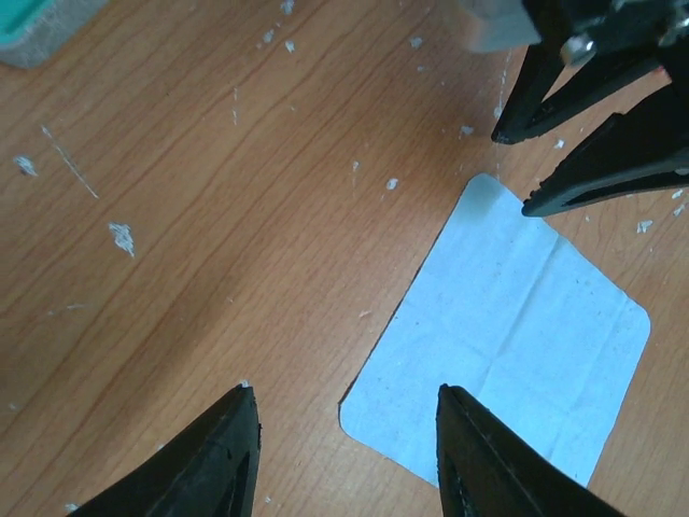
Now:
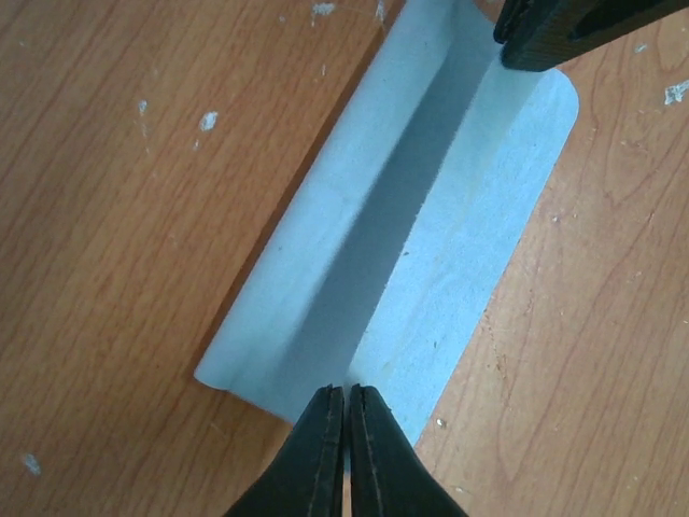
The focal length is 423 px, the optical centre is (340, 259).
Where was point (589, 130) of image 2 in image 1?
[596, 239]
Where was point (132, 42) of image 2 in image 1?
[357, 123]
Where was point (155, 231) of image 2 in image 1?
[349, 247]
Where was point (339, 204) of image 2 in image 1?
[458, 254]
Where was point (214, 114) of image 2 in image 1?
[396, 181]
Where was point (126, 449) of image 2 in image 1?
[305, 388]
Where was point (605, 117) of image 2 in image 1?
[605, 233]
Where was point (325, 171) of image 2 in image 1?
[453, 232]
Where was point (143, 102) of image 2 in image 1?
[356, 163]
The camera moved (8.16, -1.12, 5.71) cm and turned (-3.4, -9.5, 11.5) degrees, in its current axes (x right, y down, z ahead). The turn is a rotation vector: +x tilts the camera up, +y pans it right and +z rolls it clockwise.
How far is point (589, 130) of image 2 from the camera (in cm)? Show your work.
In image 1: (596, 239)
Lens distortion: small
With the camera's turn undone = (596, 239) rotated by (3.4, 9.5, -11.5) degrees = (692, 144)
Shift in x = 692 - 589 = 103 px
Pixels from centre = 692 - 340 = 352 px
Depth = (focal length × move right - pixels from centre × move ahead) / shift = (423 × 8.16 - 352 × 5.71) / 103 = (3451.68 - 2009.92) / 103 = 1441.76 / 103 = 14.0 cm
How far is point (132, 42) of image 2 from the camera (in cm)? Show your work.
In image 1: (357, 123)
Lens distortion: small
With the camera's turn undone = (357, 123) rotated by (3.4, 9.5, -11.5) degrees = (398, 85)
Shift in x = 398 - 132 = 266 px
Pixels from centre = 398 - 340 = 58 px
Depth = (focal length × move right - pixels from centre × move ahead) / shift = (423 × 8.16 - 58 × 5.71) / 266 = (3451.68 - 331.18) / 266 = 3120.5 / 266 = 11.7 cm
